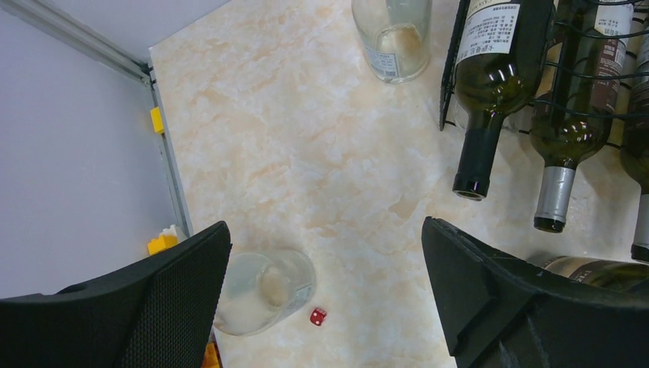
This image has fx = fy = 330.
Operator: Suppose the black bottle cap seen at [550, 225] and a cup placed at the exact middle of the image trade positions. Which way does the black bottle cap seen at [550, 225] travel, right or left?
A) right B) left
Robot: B
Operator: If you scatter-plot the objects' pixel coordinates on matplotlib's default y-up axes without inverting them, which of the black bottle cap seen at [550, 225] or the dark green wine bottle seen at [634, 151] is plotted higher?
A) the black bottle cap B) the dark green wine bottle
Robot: A
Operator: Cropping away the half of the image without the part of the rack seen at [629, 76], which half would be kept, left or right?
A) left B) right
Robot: B
